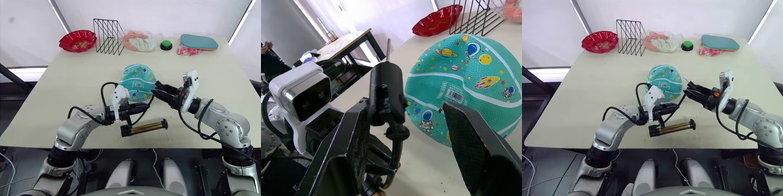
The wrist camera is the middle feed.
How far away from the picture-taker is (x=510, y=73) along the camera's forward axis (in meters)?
0.157

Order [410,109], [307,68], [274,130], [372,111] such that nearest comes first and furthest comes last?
[372,111] < [307,68] < [274,130] < [410,109]

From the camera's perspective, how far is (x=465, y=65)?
0.613 ft

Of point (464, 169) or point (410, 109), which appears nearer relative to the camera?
point (464, 169)

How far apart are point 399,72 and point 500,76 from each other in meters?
0.131

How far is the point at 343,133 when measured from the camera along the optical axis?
67 mm

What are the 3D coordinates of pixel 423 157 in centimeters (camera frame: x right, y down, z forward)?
(5.6, 10.8, 27.9)

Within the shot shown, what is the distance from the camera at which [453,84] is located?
0.212 metres

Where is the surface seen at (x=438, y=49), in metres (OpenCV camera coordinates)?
(0.061, -0.061, 0.206)

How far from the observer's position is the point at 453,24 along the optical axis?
0.653 meters

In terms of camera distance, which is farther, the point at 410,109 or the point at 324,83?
the point at 410,109

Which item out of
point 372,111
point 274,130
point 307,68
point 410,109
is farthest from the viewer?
point 410,109

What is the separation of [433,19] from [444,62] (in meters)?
0.703

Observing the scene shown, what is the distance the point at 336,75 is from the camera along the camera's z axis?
0.596 feet

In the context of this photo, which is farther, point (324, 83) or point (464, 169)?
point (324, 83)

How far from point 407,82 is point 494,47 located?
0.124 meters

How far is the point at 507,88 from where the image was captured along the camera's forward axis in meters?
0.157

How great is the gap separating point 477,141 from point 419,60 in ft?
0.603

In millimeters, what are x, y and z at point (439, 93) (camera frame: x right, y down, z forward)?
(66, -4, 224)

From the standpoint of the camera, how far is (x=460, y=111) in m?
0.080

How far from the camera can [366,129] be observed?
3.35 inches

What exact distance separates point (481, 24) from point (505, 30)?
10.1cm
